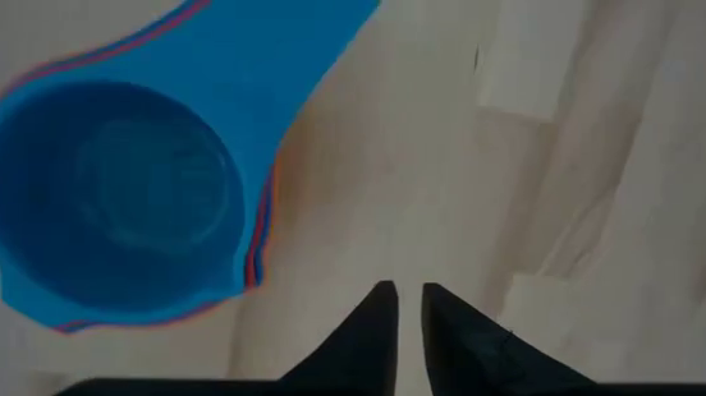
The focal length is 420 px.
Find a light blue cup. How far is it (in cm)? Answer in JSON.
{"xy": [124, 146], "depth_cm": 13.7}
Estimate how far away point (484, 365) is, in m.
0.065
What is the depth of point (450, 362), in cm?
8.1
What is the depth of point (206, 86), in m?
0.111
